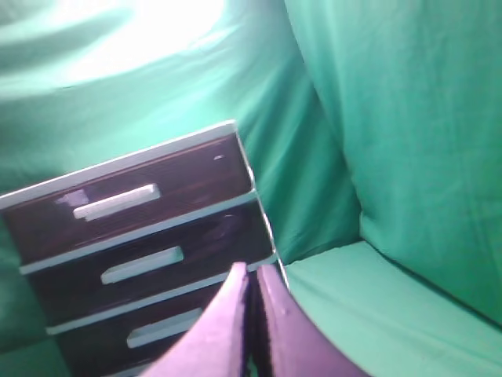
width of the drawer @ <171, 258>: 7.6 cm
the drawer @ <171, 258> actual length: 31.8 cm
